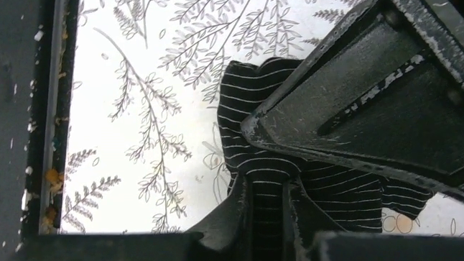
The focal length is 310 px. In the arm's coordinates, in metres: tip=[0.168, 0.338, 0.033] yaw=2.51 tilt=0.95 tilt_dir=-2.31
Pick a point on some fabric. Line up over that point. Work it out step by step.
Fabric: pixel (351, 193)
Where the gripper would land: (262, 174)
Offset right in the picture ≈ 0.040 m
Offset up in the picture ≈ -0.008 m
Picture right, in the arm's axes = (cos(yaw), sin(yaw)) = (cos(2.51), sin(2.51)) = (-0.807, 0.590)
Picture up, in the arm's axes = (-sin(yaw), cos(yaw)) = (-0.590, -0.807)
Move = offset right × picture right + offset up × picture up = 0.040 × (-0.807, 0.590) + (-0.008) × (-0.590, -0.807) = (-0.028, 0.030) m
Goal = tip + move = (0.168, 0.338) + (-0.028, 0.030) = (0.140, 0.368) m
Distance to move = √((-0.028)² + 0.030²) = 0.041 m
Lined up to begin with (within 0.02 m)? 0.041 ≥ 0.02, so no
